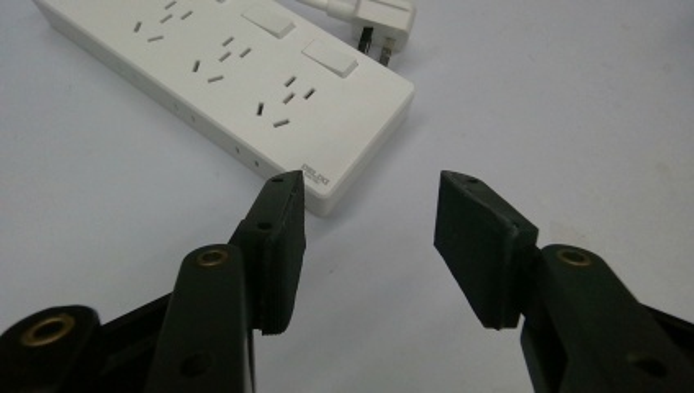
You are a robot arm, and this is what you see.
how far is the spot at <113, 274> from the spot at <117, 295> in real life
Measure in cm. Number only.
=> 1.0
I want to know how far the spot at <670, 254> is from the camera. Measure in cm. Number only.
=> 19.3
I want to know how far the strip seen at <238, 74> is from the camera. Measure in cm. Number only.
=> 18.6
